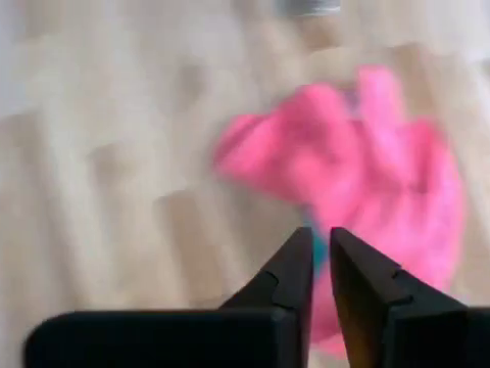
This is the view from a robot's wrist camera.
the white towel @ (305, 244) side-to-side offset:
not in frame
